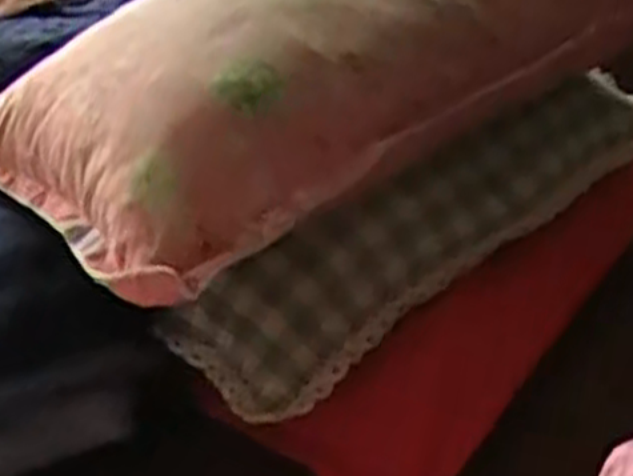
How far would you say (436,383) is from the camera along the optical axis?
86.2 cm

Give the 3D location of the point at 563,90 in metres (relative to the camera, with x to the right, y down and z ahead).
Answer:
(0.203, -0.122, 0.857)

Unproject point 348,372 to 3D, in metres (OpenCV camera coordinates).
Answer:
(0.024, 0.100, 0.778)

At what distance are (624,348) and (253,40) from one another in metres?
0.405

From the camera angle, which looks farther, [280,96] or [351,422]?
[351,422]

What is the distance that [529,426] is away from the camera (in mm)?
852

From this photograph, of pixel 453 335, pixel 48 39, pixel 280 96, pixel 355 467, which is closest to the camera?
pixel 280 96

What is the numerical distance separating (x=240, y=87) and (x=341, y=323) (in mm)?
197

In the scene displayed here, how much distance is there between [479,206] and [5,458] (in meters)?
0.413

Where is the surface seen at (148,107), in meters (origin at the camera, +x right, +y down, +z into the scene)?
(-0.114, -0.089, 0.706)

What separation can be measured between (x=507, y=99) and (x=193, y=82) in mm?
251

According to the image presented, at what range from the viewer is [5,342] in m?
0.759

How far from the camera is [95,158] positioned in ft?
2.329

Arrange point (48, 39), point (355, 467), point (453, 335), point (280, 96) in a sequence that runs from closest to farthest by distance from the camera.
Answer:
point (280, 96)
point (355, 467)
point (453, 335)
point (48, 39)

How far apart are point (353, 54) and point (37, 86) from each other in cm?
26.0

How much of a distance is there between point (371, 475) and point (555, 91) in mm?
344

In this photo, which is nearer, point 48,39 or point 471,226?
point 471,226

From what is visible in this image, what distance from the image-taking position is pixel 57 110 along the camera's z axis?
748 mm

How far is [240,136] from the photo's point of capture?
2.183 ft

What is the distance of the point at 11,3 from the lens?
1.220 metres

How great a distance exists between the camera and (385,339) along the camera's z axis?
81.5 cm

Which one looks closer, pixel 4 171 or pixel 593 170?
pixel 4 171

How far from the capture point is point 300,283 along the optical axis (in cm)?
77.5
